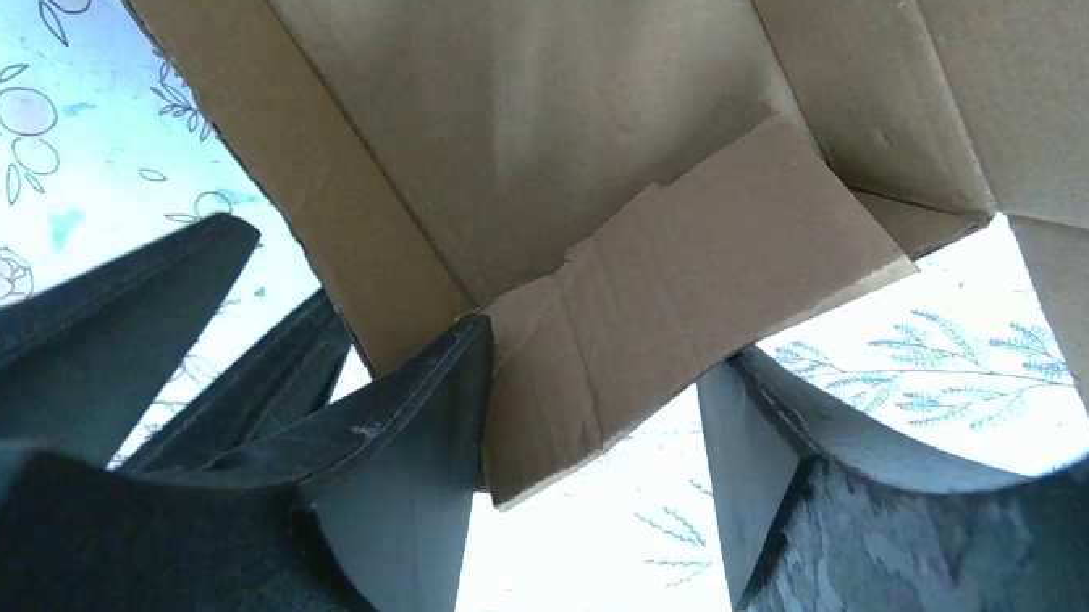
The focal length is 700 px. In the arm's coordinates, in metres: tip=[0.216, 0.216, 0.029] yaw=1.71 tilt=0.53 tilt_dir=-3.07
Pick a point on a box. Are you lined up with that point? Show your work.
Box: pixel (525, 54)
Going straight down, the gripper lands at: (592, 334)
Offset right in the picture ≈ -0.013 m
Offset up in the picture ≈ 0.056 m
Picture right, in the arm's axes = (cos(yaw), sin(yaw)) = (cos(1.71), sin(1.71)) = (-0.139, 0.990)
Picture up, in the arm's axes = (-sin(yaw), cos(yaw)) = (-0.990, -0.139)
Move = offset right * picture right + offset up * picture up = -0.013 * (-0.139, 0.990) + 0.056 * (-0.990, -0.139) = (-0.054, -0.021) m
Target = tip + move = (0.216, 0.216) + (-0.054, -0.021) = (0.162, 0.195) m
Distance to move = sqrt((-0.054)^2 + (-0.021)^2) = 0.058 m
Lined up (within 0.02 m)? 0.058 >= 0.02, so no
